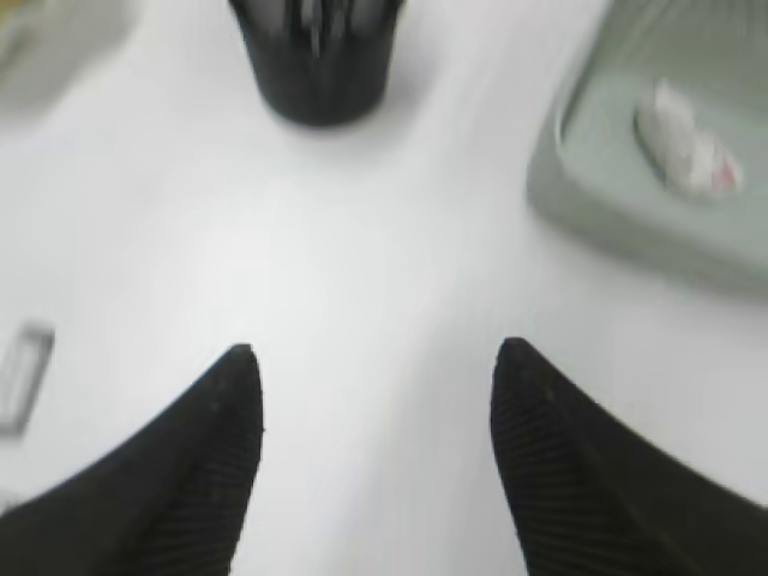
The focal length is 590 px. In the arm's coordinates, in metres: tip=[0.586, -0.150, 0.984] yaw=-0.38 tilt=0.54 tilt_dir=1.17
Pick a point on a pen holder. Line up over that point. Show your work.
Pen holder: at (318, 54)
Going straight down, the gripper lands at: (369, 353)
Offset right in the picture ≈ -0.022 m
Offset up in the picture ≈ 0.136 m
Picture right, in the arm's axes = (cos(yaw), sin(yaw)) = (cos(-0.38), sin(-0.38)) = (0.929, -0.371)
Picture up, in the arm's axes = (-sin(yaw), cos(yaw)) = (0.371, 0.929)
Move = offset right * picture right + offset up * picture up = -0.022 * (0.929, -0.371) + 0.136 * (0.371, 0.929) = (0.030, 0.135) m
Target = tip + move = (0.586, -0.150) + (0.030, 0.135) = (0.616, -0.015) m
Length of the move = sqrt(0.030^2 + 0.135^2) = 0.138 m
Lined up before the move (within 0.02 m)? 0.138 >= 0.02, so no
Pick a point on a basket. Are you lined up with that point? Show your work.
Basket: at (600, 203)
Going straight down, the gripper lands at: (369, 353)
Offset right in the picture ≈ 0.101 m
Offset up in the picture ≈ 0.067 m
Picture right, in the arm's axes = (cos(yaw), sin(yaw)) = (cos(-0.38), sin(-0.38)) = (0.929, -0.371)
Picture up, in the arm's axes = (-sin(yaw), cos(yaw)) = (0.371, 0.929)
Move = offset right * picture right + offset up * picture up = 0.101 * (0.929, -0.371) + 0.067 * (0.371, 0.929) = (0.119, 0.025) m
Target = tip + move = (0.586, -0.150) + (0.119, 0.025) = (0.705, -0.125) m
Length of the move = sqrt(0.119^2 + 0.025^2) = 0.122 m
Lined up (within 0.02 m)? 0.122 >= 0.02, so no
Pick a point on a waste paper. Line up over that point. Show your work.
Waste paper: at (684, 147)
Going straight down, the gripper lands at: (369, 353)
Offset right in the picture ≈ 0.173 m
Offset up in the picture ≈ 0.111 m
Picture right, in the arm's axes = (cos(yaw), sin(yaw)) = (cos(-0.38), sin(-0.38)) = (0.929, -0.371)
Picture up, in the arm's axes = (-sin(yaw), cos(yaw)) = (0.371, 0.929)
Move = offset right * picture right + offset up * picture up = 0.173 * (0.929, -0.371) + 0.111 * (0.371, 0.929) = (0.202, 0.039) m
Target = tip + move = (0.586, -0.150) + (0.202, 0.039) = (0.788, -0.111) m
Length of the move = sqrt(0.202^2 + 0.039^2) = 0.206 m
Lined up before the move (within 0.02 m)? 0.206 >= 0.02, so no
